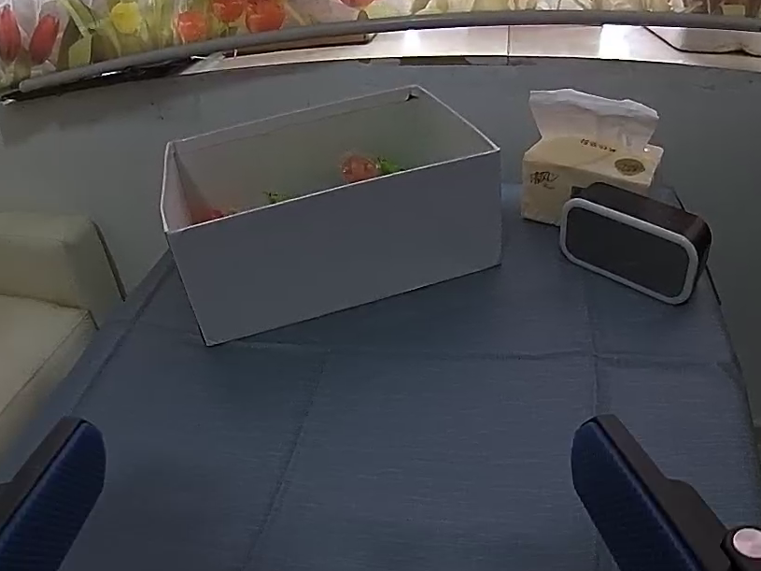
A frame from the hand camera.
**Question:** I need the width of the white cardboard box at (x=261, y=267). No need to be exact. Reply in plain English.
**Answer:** The true width of the white cardboard box at (x=261, y=267) is 11 inches.

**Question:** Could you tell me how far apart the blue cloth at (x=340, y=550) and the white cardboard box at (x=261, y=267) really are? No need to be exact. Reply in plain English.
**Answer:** distance from the blue cloth at (x=340, y=550) to the white cardboard box at (x=261, y=267) is roughly 9 inches

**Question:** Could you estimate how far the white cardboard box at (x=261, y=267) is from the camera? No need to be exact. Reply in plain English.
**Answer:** Relative to the camera, the white cardboard box at (x=261, y=267) sits at a depth of 18 inches.

